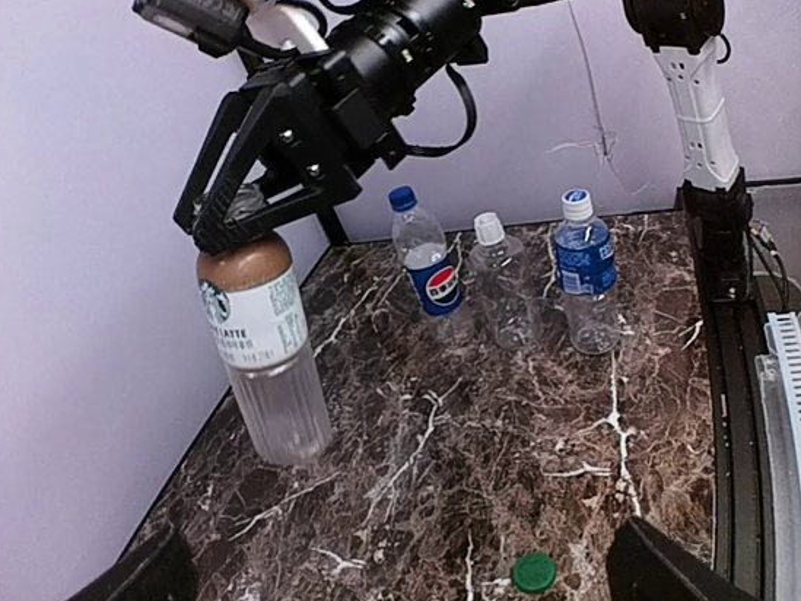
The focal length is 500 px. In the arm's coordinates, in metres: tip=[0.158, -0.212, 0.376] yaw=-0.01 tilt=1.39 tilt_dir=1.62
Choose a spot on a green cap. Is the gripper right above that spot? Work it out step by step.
Green cap: pixel (534, 574)
Where the gripper would land: below the picture
Error right in the picture ~ 0.004 m
Error up in the picture ~ 0.131 m
Picture right, in the arm's axes = (cos(yaw), sin(yaw)) = (cos(-0.01), sin(-0.01)) = (1.000, -0.010)
Picture up, in the arm's axes = (-sin(yaw), cos(yaw)) = (0.010, 1.000)
Move = error right * picture right + error up * picture up = 0.004 * (1.000, -0.010) + 0.131 * (0.010, 1.000) = (0.005, 0.131) m
New position = tip + move = (0.158, -0.212) + (0.005, 0.131) = (0.163, -0.081) m
Length of the move = sqrt(0.005**2 + 0.131**2) = 0.131 m
Lined up (within 0.02 m)? 0.131 >= 0.02, so no
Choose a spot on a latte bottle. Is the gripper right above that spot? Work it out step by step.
Latte bottle: pixel (266, 349)
Where the gripper would land: below the picture
Error right in the picture ~ -0.088 m
Error up in the picture ~ 0.145 m
Picture right, in the arm's axes = (cos(yaw), sin(yaw)) = (cos(-0.01), sin(-0.01)) = (1.000, -0.010)
Picture up, in the arm's axes = (-sin(yaw), cos(yaw)) = (0.010, 1.000)
Move = error right * picture right + error up * picture up = -0.088 * (1.000, -0.010) + 0.145 * (0.010, 1.000) = (-0.087, 0.146) m
New position = tip + move = (0.158, -0.212) + (-0.087, 0.146) = (0.071, -0.066) m
Length of the move = sqrt((-0.087)**2 + 0.146**2) = 0.170 m
Lined up (within 0.02 m)? 0.170 >= 0.02, so no
